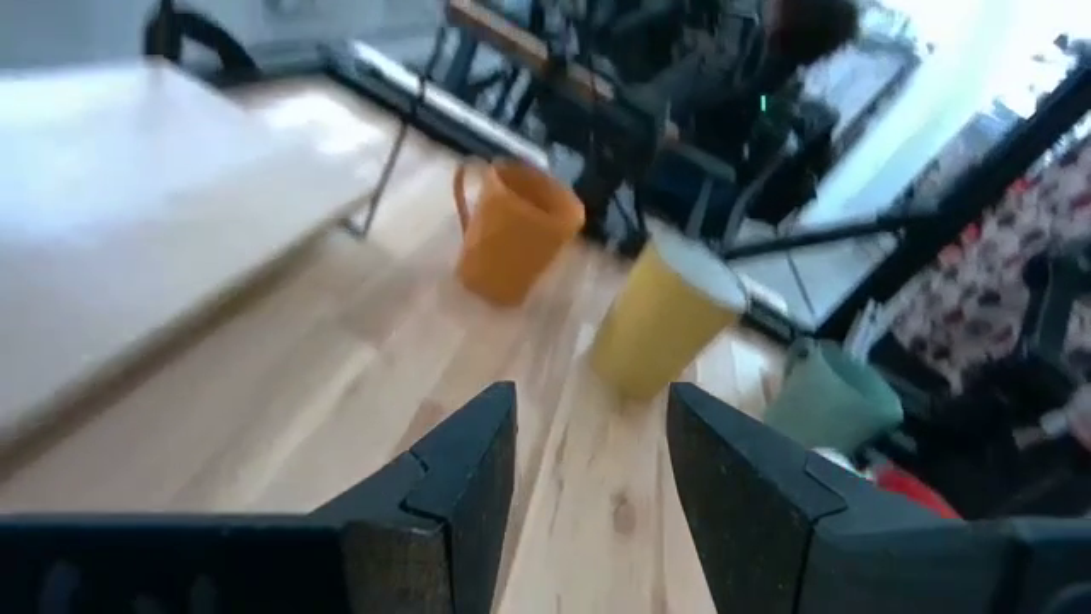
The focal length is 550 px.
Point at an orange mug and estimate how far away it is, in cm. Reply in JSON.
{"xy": [524, 222], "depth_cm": 43.3}
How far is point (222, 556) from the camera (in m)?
0.04
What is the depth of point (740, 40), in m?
0.43
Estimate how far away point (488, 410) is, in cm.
9.0
